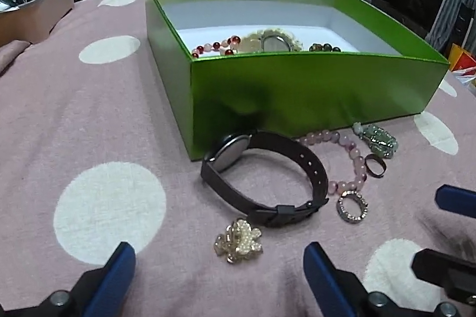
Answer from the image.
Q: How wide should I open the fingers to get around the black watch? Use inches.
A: 2.6 inches
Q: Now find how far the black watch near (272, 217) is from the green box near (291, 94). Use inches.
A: 2.9 inches
